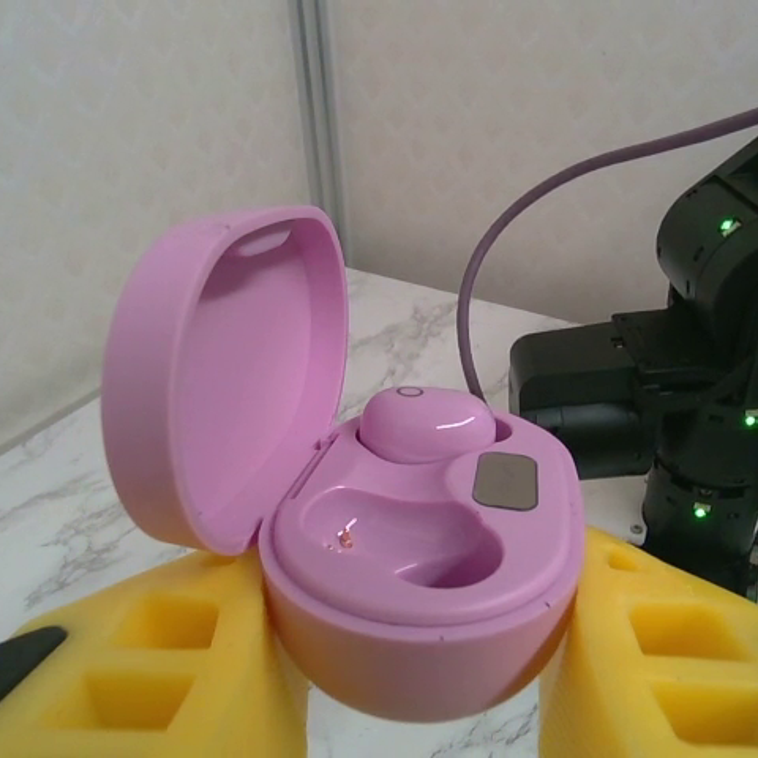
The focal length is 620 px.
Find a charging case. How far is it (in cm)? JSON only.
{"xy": [420, 624], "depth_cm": 5.9}
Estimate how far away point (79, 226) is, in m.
0.587
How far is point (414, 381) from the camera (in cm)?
62.6
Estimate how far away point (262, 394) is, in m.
0.094
